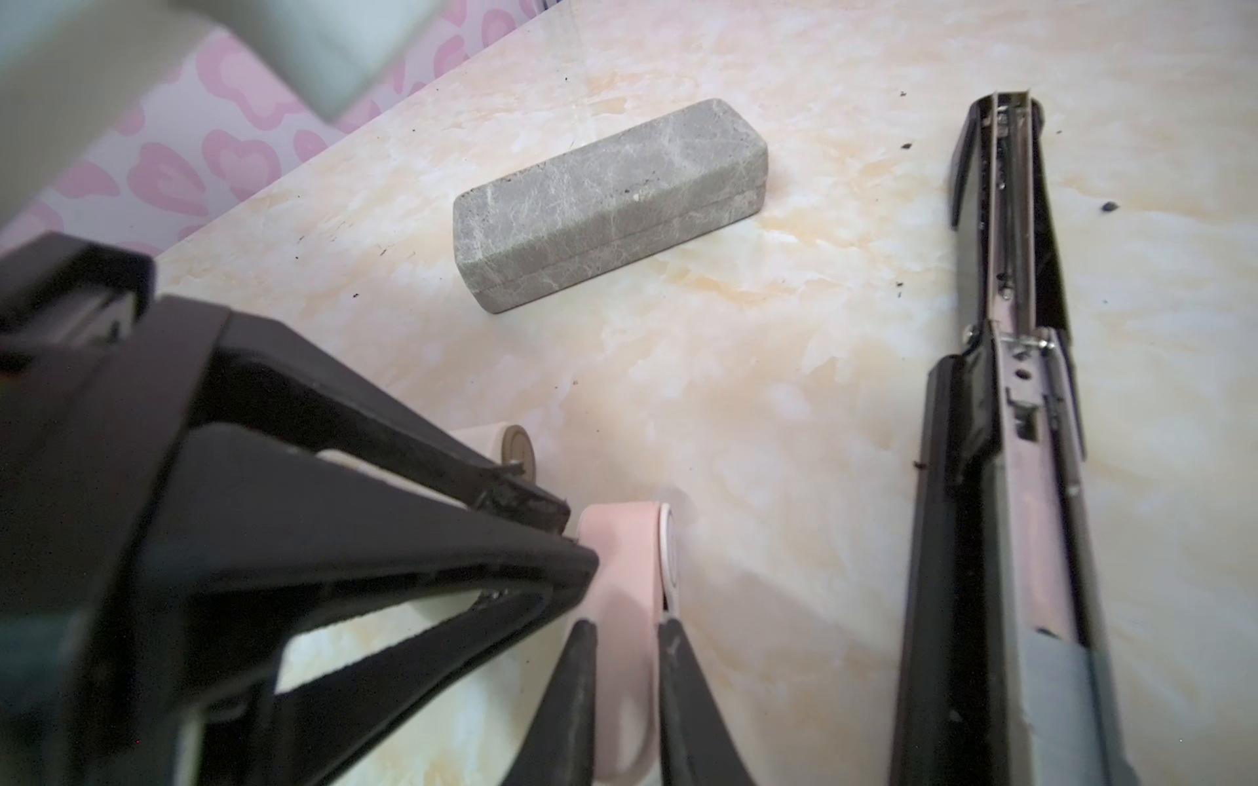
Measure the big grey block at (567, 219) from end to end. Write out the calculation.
Physical span ≈ 15.6 cm
Edges: (456, 262), (765, 144)
Span in the image = √((765 − 456)² + (262 − 144)²) = 331 px
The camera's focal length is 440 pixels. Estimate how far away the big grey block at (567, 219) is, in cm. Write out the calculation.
Distance from the camera = focal length × physical span ÷ span in the image = 440 × 15.6 ÷ 331 = 20.7 cm
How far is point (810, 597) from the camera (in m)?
0.130
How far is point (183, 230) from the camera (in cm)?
45.0
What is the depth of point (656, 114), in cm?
32.6
